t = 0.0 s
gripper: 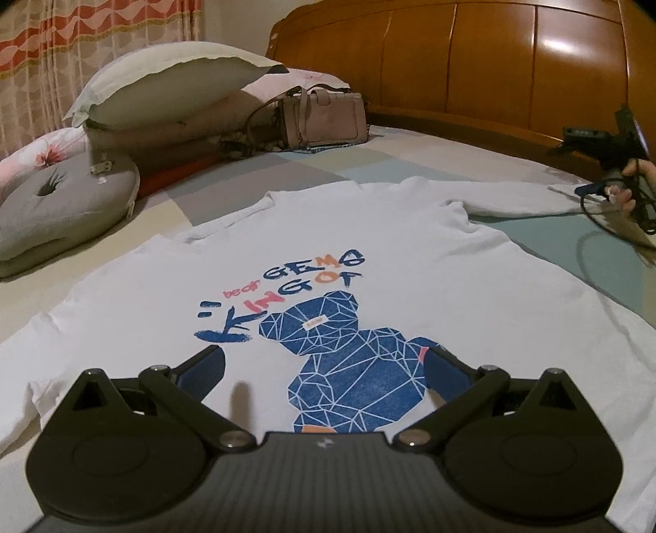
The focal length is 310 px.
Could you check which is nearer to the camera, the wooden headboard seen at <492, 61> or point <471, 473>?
point <471, 473>
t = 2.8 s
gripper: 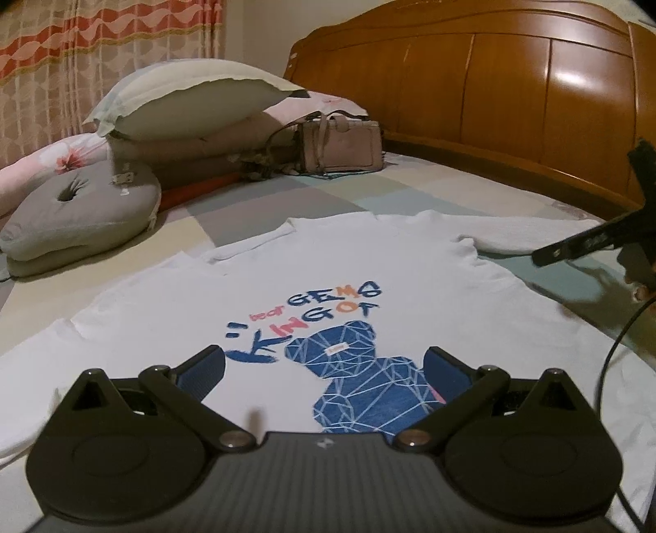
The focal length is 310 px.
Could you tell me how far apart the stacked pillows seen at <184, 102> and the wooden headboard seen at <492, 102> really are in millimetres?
around 779 millimetres
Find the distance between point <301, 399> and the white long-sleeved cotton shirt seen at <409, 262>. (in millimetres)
around 200 millimetres
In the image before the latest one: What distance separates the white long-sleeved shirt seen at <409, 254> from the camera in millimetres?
around 260 millimetres
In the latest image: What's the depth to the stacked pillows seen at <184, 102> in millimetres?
around 448 millimetres
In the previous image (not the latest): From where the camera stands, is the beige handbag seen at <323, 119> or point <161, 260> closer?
point <161, 260>
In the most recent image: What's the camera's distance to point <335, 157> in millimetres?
around 693 millimetres
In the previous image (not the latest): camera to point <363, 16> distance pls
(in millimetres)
around 841 millimetres
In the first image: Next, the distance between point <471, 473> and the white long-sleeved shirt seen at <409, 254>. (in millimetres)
around 226 millimetres
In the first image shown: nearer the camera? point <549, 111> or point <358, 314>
point <358, 314>
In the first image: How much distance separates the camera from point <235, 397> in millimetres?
around 155 millimetres
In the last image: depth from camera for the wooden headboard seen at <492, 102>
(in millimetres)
around 662 millimetres
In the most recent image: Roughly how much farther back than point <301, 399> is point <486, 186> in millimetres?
around 462 millimetres
